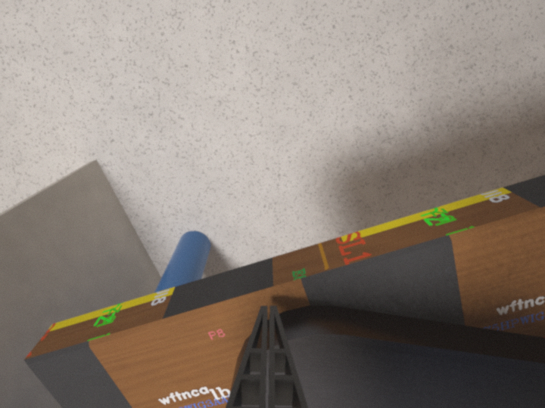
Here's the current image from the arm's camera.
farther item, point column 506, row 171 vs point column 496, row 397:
point column 506, row 171
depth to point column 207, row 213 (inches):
37.8
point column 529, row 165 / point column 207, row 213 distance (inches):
34.3
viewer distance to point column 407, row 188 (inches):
37.2
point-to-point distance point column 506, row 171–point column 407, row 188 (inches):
10.3
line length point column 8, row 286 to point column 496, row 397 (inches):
25.3
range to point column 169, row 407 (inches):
7.4
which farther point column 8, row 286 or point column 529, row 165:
point column 529, row 165
